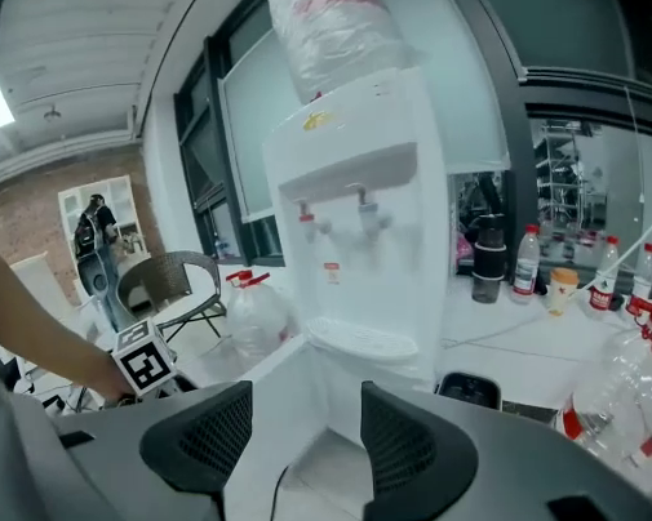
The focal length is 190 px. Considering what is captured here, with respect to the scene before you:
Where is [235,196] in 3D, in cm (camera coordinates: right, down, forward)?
(-70.8, -52.3, 144.9)

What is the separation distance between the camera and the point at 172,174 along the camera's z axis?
175.7 cm

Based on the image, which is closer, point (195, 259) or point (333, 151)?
point (333, 151)

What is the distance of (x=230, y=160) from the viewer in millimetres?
1395

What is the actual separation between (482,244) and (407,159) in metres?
0.45

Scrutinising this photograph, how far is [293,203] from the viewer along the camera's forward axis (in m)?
0.36

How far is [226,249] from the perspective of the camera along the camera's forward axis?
1.99 meters

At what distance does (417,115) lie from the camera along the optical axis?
20.0cm

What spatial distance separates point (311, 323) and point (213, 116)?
179.4 cm

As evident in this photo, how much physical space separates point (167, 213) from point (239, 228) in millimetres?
1225

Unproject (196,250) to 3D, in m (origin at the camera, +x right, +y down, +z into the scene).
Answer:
(-1.475, -0.143, 1.991)

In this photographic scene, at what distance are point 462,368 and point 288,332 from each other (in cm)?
70.3

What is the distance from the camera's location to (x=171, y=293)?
953 mm

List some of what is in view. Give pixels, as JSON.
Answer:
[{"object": "bottle", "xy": [333, 13]}]

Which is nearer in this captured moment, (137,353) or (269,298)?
(137,353)

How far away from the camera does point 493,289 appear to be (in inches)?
19.80

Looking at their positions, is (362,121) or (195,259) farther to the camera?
(195,259)

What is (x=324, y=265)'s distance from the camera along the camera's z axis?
385 mm
